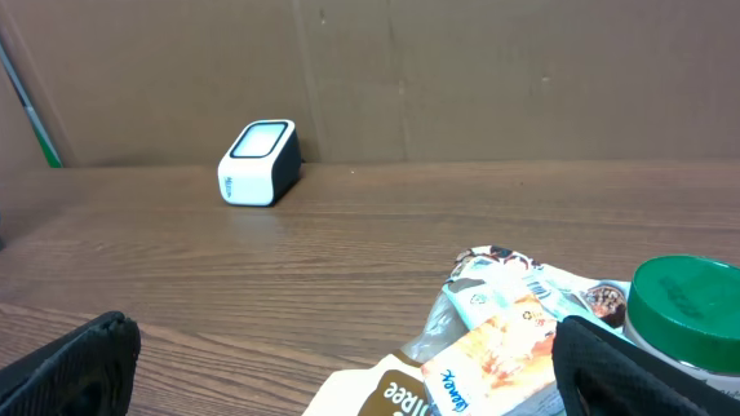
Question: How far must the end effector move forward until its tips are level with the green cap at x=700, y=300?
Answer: About 10.2 centimetres, forward only.

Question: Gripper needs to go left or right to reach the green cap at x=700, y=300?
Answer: For the green cap at x=700, y=300, it's right.

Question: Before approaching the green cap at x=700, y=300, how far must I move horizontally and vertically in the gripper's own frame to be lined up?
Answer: Move 18.2 centimetres right and 7.6 centimetres down.

